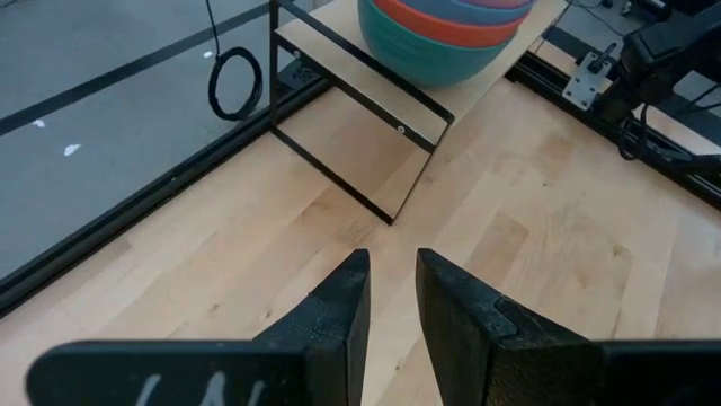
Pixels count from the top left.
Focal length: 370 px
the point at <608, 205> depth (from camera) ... 549 millimeters.
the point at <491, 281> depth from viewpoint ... 437 millimeters.
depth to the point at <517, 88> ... 655 millimeters.
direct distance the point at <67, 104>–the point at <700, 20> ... 1847 millimeters.
